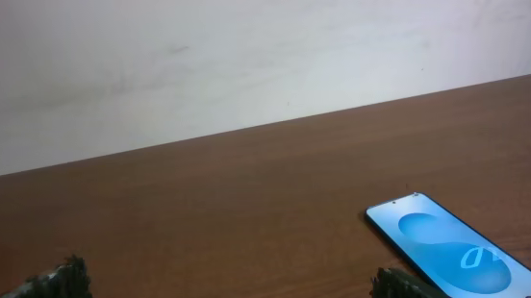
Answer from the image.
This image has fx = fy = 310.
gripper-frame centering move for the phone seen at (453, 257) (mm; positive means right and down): (196, 120)
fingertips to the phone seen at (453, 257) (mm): 273
